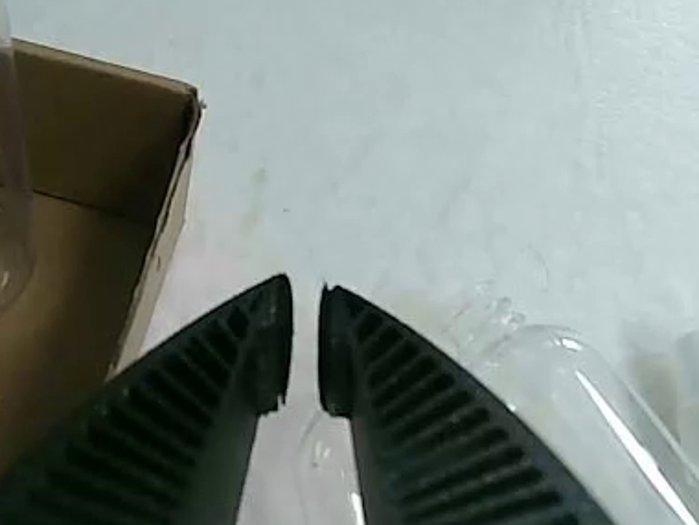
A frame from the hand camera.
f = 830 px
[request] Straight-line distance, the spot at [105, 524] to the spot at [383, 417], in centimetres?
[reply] 3.7 cm
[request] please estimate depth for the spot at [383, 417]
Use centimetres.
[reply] 10.8 cm
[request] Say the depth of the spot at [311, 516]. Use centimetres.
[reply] 20.5 cm
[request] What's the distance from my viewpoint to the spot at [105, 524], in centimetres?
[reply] 8.7 cm
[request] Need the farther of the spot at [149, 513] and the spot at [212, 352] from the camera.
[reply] The spot at [212, 352]
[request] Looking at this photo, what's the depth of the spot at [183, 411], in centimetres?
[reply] 10.9 cm
